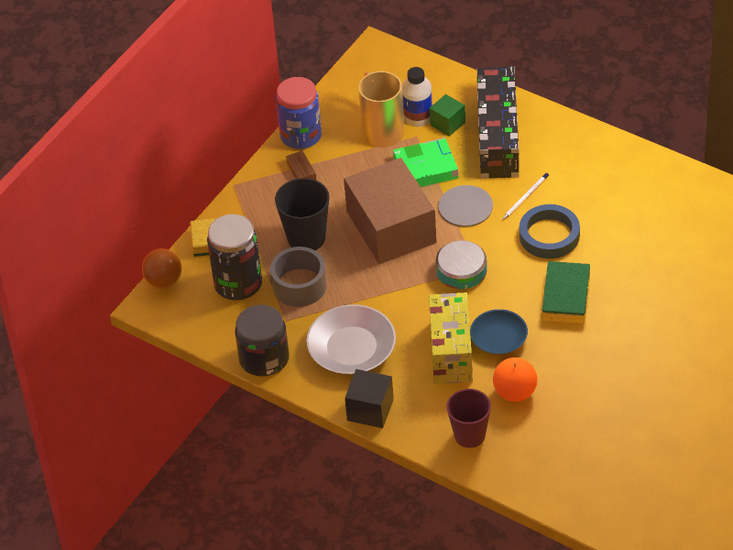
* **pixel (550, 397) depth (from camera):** 4.1 m
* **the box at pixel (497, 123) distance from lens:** 4.4 m
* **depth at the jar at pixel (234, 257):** 4.2 m
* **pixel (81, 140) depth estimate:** 4.4 m
